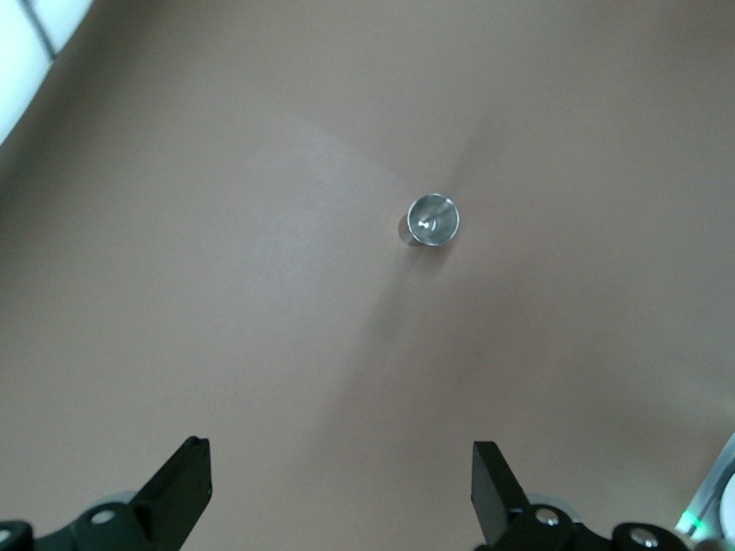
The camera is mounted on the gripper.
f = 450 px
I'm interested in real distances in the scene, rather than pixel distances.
The straight-line distance between the point at (287,149) and the point at (449,48) is 8.7 inches.
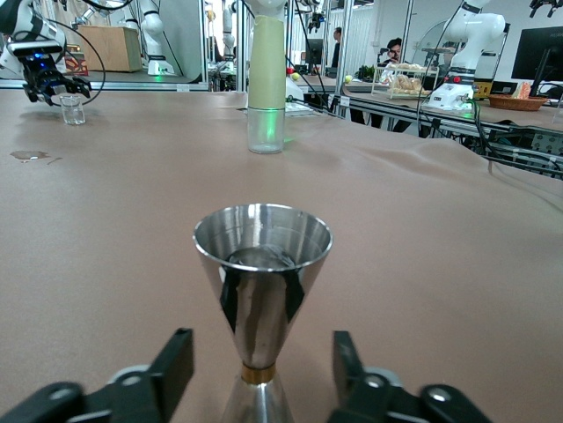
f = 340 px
The straight-line distance between the steel jigger at (262,291) and the point at (349,198) is 14.7 inches.
